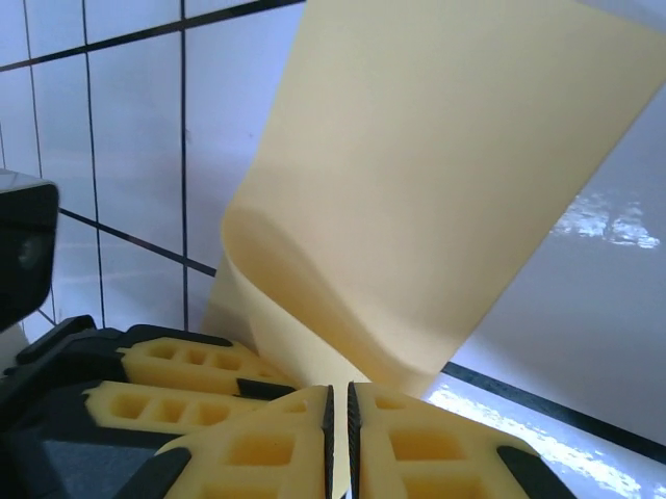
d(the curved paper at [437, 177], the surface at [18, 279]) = 12.6 centimetres
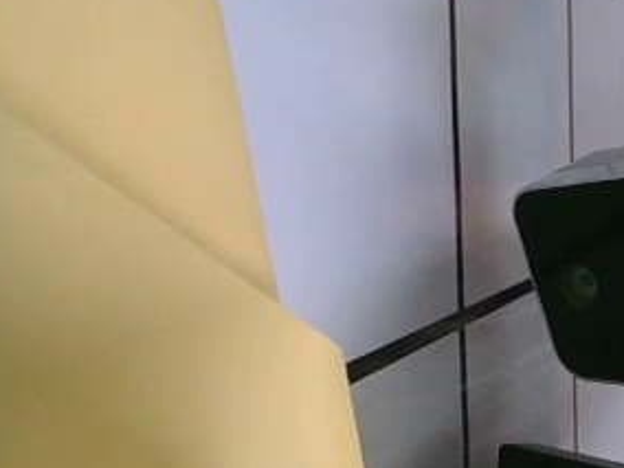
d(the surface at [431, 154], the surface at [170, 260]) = 9.0 centimetres
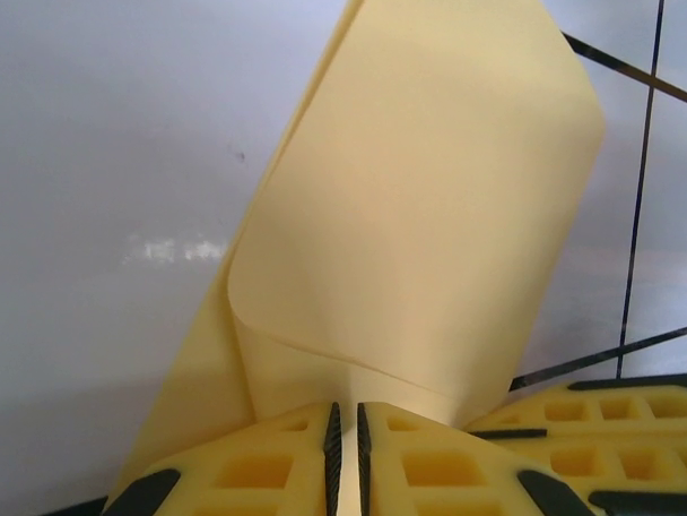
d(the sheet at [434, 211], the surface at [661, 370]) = 16.2 centimetres
